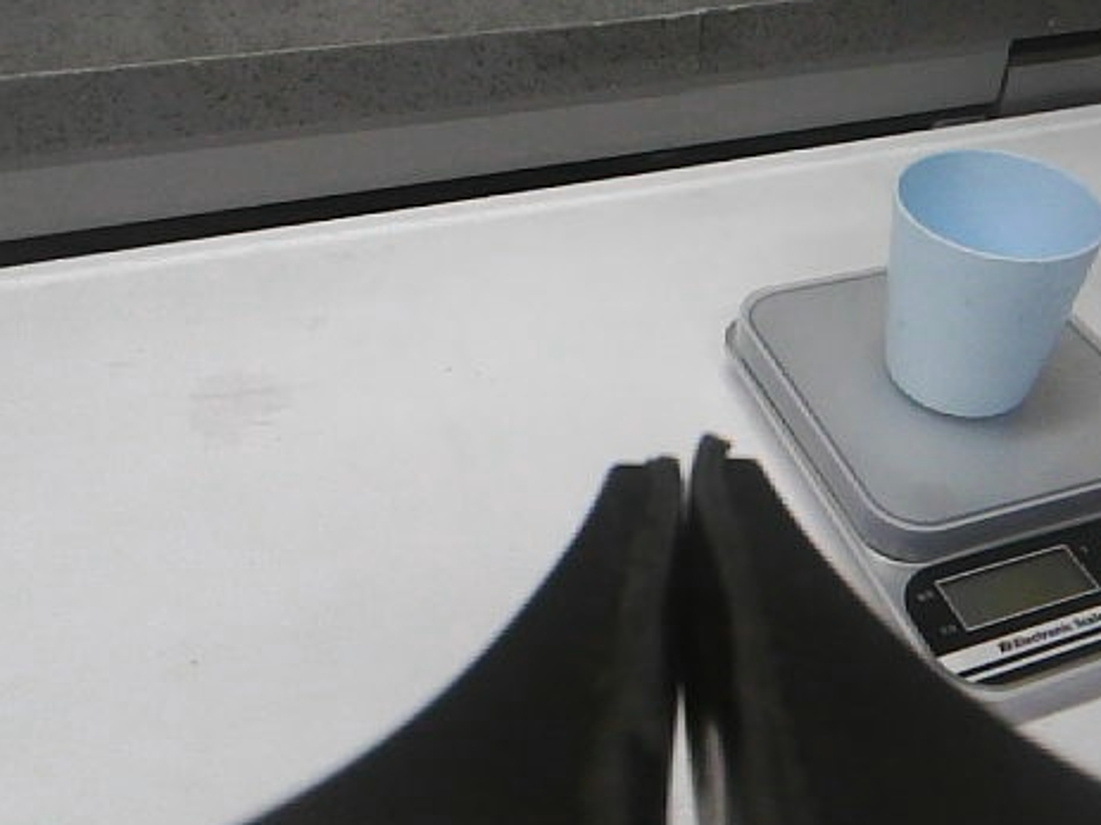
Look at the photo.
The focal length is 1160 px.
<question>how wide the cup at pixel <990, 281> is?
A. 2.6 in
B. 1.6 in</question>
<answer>A</answer>
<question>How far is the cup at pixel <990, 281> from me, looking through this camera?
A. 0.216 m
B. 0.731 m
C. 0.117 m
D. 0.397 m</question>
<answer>D</answer>
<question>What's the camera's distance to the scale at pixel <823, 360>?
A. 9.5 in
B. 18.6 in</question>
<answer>B</answer>
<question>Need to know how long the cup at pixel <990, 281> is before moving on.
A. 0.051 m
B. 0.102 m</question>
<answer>B</answer>
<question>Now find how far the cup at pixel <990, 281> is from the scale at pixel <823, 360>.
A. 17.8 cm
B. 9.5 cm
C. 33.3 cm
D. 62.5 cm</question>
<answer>B</answer>
